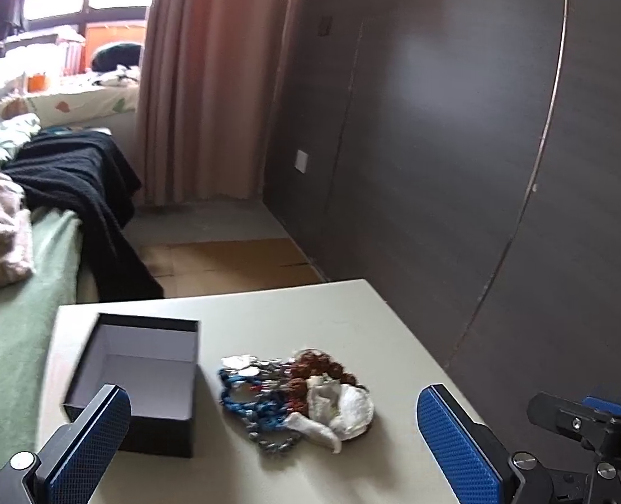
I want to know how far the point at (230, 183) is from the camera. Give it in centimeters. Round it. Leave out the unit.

171

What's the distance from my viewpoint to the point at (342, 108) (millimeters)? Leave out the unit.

1139

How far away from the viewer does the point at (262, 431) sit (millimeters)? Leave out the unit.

262

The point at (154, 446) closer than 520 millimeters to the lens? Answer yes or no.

Yes

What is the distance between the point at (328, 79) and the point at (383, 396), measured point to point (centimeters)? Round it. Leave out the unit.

119

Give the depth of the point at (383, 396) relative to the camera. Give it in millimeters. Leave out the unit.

328

